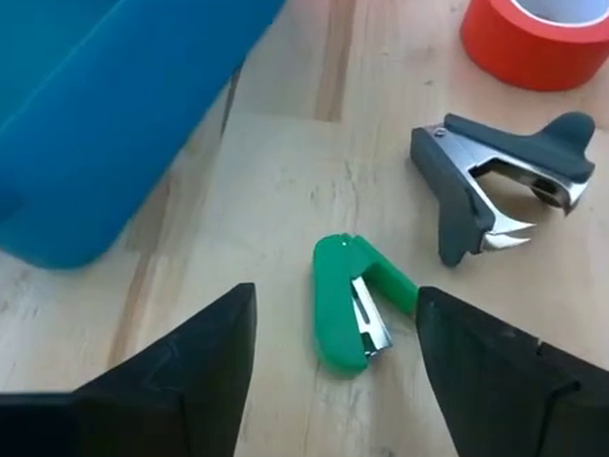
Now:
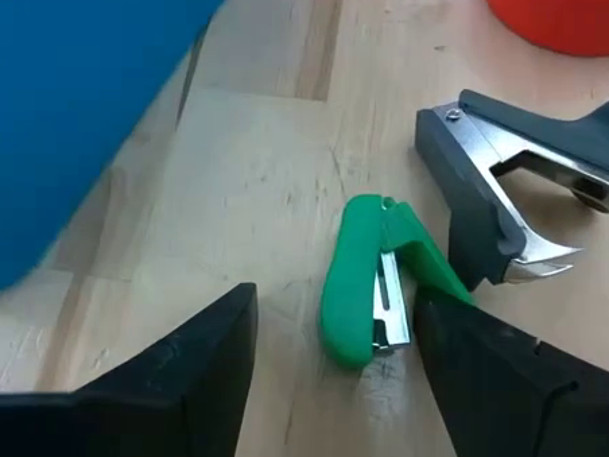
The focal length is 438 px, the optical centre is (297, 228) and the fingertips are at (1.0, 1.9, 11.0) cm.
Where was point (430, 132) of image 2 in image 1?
[422, 145]
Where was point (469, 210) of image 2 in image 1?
[453, 201]
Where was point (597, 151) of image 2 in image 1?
[547, 157]
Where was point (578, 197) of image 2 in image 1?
[536, 194]
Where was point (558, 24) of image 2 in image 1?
[519, 66]
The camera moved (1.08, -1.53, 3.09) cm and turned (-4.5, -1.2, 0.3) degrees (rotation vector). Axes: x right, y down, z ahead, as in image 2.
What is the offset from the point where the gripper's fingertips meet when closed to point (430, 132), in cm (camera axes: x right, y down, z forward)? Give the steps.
In image 1: (422, 145)
Lens distortion: small
Without the rotation = (422, 145) rotated by (4.5, 1.2, -0.3) degrees = (434, 107)
Shift in y = 107 - 132 = -25 px
Pixels from centre = 107 - 228 = -121 px
Depth = (focal length · move down - pixels from centre · move ahead) / shift = (438 · (-1.53) - (-121) · 3.09) / (-25) = (-670.14 - (-373.89)) / (-25) = -296.25 / (-25) = 11.8 cm
Right of the camera = (x - centre x) · depth / focal length = (430 - 297) · 11.8 / 438 = 3.6 cm
Down from the camera = (y - centre y) · depth / focal length = (132 - 228) · 11.8 / 438 = -2.6 cm
Offset = (right, down, depth) - fingertips = (3.6, -2.6, 11.8) - (1.0, 1.9, 11.0) = (2.6, -4.5, 0.8) cm
Is that point where the fingertips would close? no
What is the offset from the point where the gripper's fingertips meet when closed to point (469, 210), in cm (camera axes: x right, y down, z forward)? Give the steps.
In image 1: (453, 201)
Lens distortion: small
Without the rotation = (453, 201) rotated by (4.5, 1.2, -0.3) degrees = (464, 165)
Shift in y = 165 - 210 = -45 px
Pixels from centre = 165 - 228 = -63 px
Depth = (focal length · move down - pixels from centre · move ahead) / shift = (438 · (-1.53) - (-63) · 3.09) / (-45) = (-670.14 - (-194.67)) / (-45) = -475.47 / (-45) = 10.6 cm
Right of the camera = (x - centre x) · depth / focal length = (469 - 297) · 10.6 / 438 = 4.2 cm
Down from the camera = (y - centre y) · depth / focal length = (210 - 228) · 10.6 / 438 = -0.4 cm
Offset = (right, down, depth) - fingertips = (4.2, -0.4, 10.6) - (1.0, 1.9, 11.0) = (3.2, -2.3, -0.4) cm
Is that point where the fingertips would close? no
